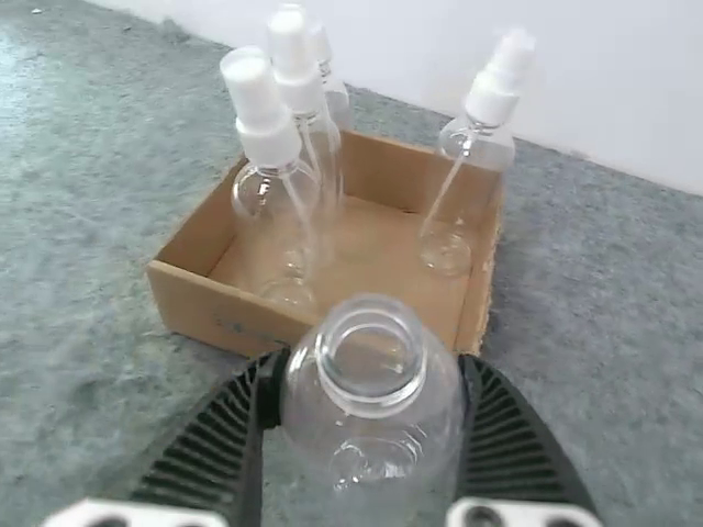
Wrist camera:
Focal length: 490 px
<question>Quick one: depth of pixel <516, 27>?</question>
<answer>about 43cm</answer>
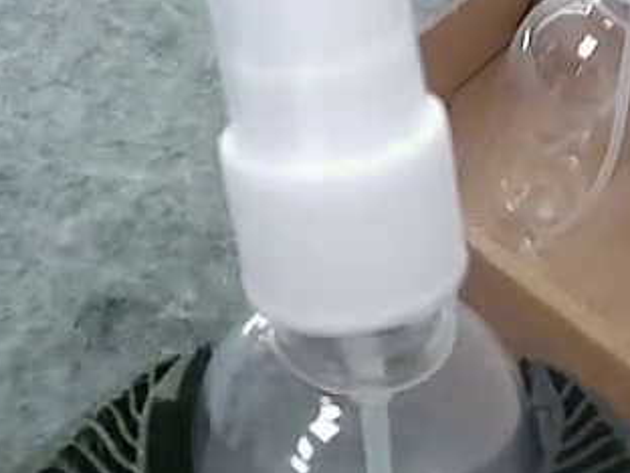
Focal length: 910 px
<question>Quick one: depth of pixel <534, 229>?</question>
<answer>about 30cm</answer>
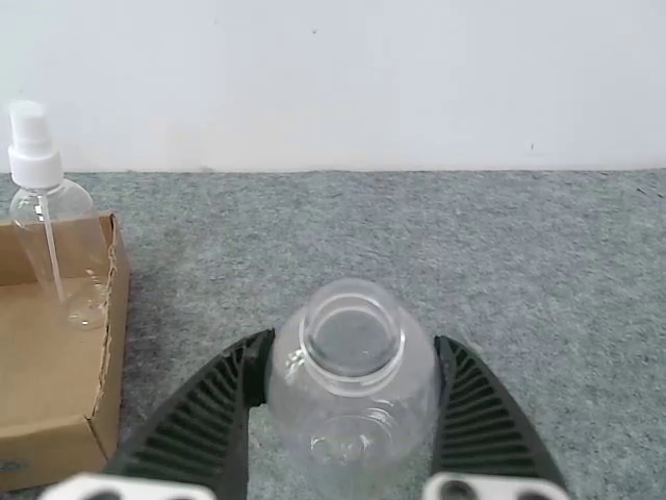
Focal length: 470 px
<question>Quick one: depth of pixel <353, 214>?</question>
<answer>about 47cm</answer>
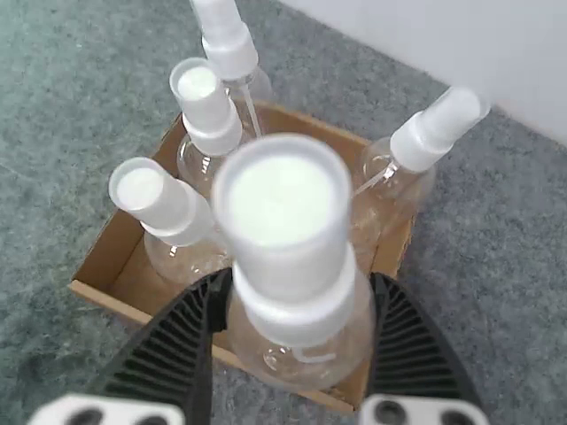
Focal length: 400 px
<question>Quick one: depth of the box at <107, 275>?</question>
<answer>about 27cm</answer>
